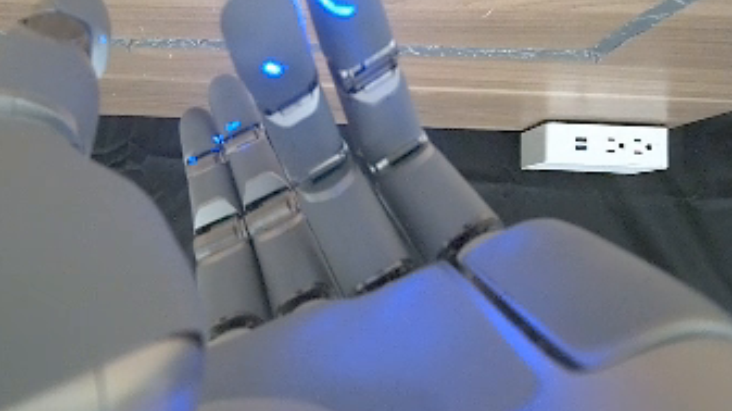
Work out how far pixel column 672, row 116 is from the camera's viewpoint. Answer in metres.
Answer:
0.580
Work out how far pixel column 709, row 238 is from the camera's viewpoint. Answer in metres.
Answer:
0.657
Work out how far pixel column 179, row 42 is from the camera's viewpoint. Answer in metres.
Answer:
0.352
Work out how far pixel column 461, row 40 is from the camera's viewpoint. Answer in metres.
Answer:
0.357
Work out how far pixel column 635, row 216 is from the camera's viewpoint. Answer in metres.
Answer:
0.678
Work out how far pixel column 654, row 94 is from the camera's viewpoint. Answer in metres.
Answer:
0.495
